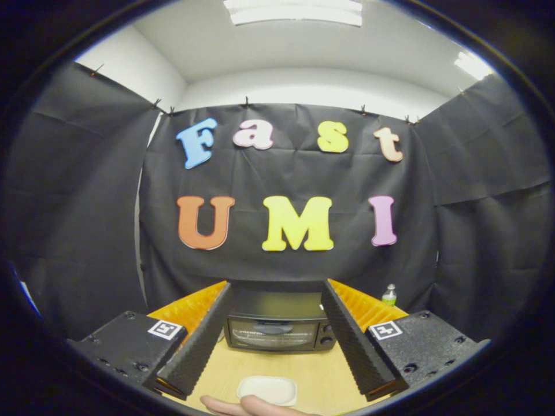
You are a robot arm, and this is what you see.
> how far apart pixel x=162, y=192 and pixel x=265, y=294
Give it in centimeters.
81.1 cm
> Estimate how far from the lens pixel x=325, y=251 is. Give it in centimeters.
86.4 cm
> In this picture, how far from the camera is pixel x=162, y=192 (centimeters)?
91.2 cm
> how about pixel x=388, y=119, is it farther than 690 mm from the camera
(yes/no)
yes
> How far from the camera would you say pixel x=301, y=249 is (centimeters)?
87.0 cm
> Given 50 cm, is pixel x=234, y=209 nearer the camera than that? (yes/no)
no
